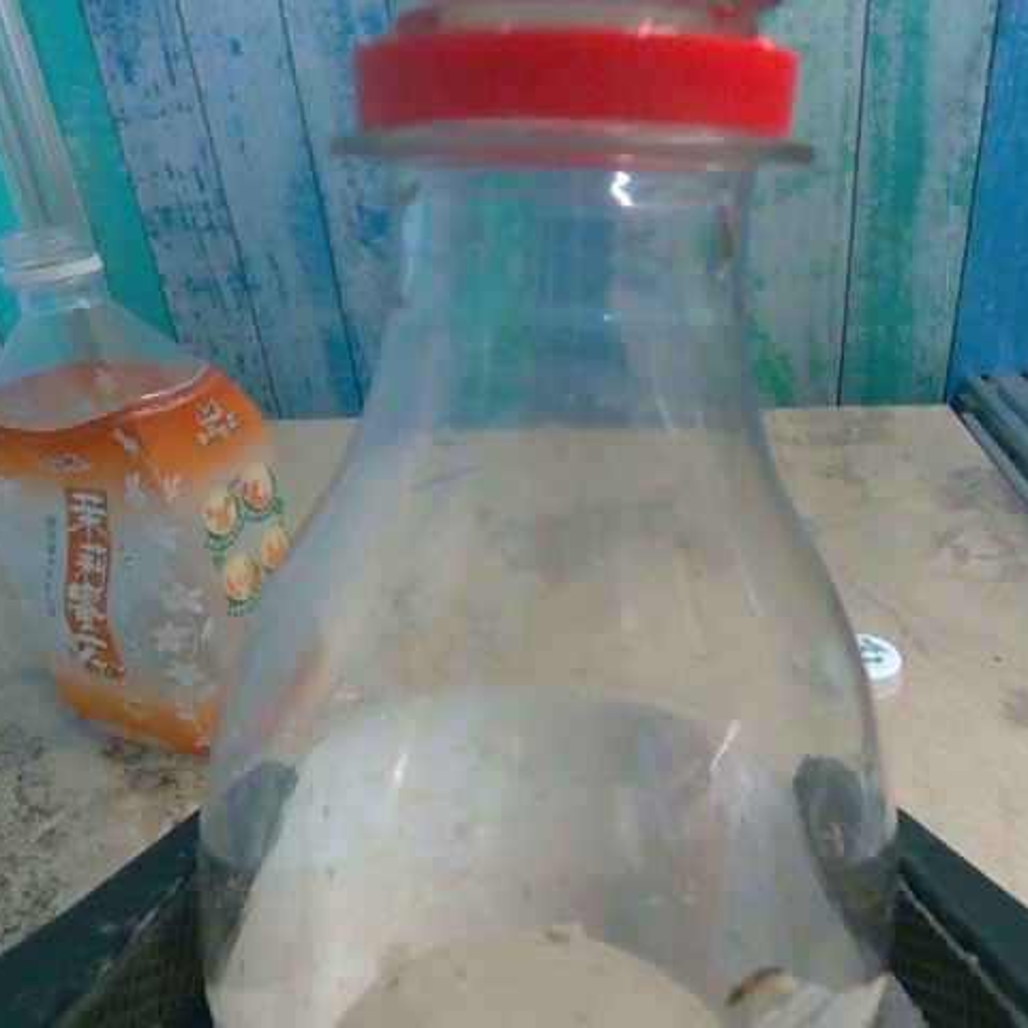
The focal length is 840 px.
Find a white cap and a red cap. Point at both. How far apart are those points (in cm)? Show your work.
White cap: pixel (885, 664), depth ≈ 33.9 cm
Red cap: pixel (729, 84), depth ≈ 6.2 cm
Gap in the image plane ≈ 15.7 cm
Depth gap = 33.9 − 6.2 = 27.7 cm
Straight-line distance = √(gap in the image plane² + depth gap²) = √(15.7² + 27.7²) = 31.8 cm
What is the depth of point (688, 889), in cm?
6.4
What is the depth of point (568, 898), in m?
0.063
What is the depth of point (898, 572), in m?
0.413
